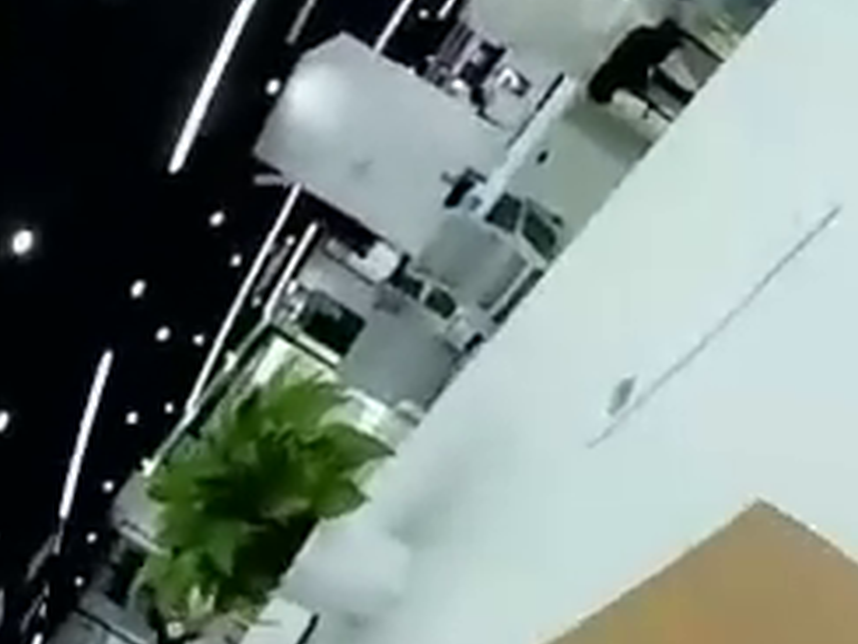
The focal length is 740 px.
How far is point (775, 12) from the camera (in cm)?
80.2
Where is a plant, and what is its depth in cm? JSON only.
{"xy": [253, 488], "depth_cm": 86.3}
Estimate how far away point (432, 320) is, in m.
4.02
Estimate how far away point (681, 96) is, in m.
2.53
